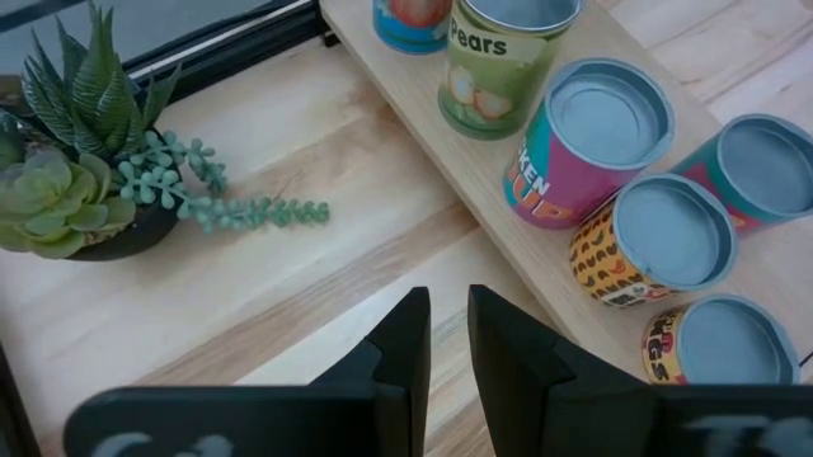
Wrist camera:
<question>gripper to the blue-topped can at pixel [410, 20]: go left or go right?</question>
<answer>To grasp the blue-topped can at pixel [410, 20], the jaws have to slide left.</answer>
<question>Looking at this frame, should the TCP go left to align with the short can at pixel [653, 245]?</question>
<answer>no</answer>
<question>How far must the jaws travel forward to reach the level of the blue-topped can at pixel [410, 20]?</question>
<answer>Ignoring sideways offset, the blue-topped can at pixel [410, 20] is ahead of the fingertips along the gripper's pointing direction by 22.6 centimeters.</answer>
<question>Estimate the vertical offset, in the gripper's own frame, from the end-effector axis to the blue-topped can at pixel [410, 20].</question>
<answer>In gripper coordinates, the vertical correction needed to align with the blue-topped can at pixel [410, 20] is 9.7 centimeters up.</answer>
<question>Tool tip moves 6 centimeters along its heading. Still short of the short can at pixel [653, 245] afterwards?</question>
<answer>yes</answer>
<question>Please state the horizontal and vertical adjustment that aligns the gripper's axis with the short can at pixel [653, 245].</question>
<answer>To center the short can at pixel [653, 245] on the tool axis, the gripper moves 11.6 centimeters right and 2.3 centimeters down.</answer>
